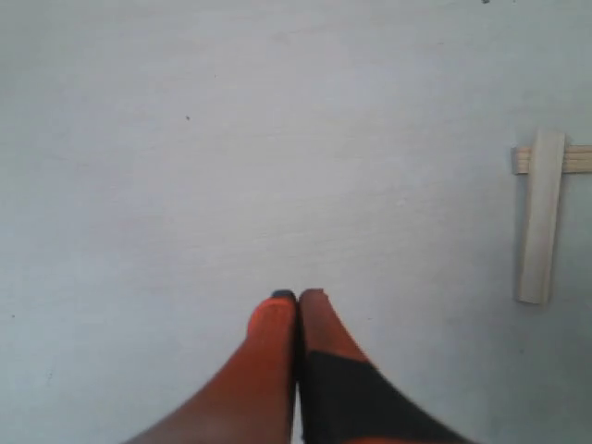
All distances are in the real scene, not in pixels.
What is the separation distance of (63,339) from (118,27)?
0.19 meters

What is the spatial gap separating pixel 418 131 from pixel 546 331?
0.15m

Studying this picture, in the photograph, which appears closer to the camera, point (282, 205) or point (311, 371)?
point (311, 371)

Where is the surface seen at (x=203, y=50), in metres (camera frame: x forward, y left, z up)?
(0.299, 0.060, 0.098)

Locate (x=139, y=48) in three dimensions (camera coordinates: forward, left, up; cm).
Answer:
(29.5, 10.0, 9.8)

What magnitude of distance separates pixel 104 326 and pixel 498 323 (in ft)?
0.77

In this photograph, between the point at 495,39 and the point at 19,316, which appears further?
the point at 495,39

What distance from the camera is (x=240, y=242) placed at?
27.8cm

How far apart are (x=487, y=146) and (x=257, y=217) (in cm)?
16.0

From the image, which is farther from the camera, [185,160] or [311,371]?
[185,160]

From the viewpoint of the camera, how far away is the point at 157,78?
0.959ft

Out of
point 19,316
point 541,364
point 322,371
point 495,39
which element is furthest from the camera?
point 495,39

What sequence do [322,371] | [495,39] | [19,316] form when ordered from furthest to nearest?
[495,39] → [19,316] → [322,371]

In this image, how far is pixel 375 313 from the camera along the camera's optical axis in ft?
0.91

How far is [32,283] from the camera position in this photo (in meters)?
0.26

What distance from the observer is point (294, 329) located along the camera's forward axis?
0.314ft

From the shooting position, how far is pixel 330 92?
0.989 feet

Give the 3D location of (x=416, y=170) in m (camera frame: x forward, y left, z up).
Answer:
(0.297, -0.080, 0.020)

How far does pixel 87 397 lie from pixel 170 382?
0.149 ft

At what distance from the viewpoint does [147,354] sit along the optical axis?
10.30 inches

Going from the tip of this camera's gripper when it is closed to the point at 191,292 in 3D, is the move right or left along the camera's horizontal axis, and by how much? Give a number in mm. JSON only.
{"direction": "left", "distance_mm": 62}

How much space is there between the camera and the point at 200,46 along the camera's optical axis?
29.9 centimetres

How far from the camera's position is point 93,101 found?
11.26 inches

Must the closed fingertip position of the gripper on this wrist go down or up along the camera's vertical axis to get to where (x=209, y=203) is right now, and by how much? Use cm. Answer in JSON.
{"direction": "up", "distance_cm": 3.0}

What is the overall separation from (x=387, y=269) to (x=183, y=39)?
0.20 meters

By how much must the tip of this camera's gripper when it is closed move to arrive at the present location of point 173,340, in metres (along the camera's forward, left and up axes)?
(0.145, 0.071, -0.049)

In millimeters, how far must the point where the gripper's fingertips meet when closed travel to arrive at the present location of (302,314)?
21
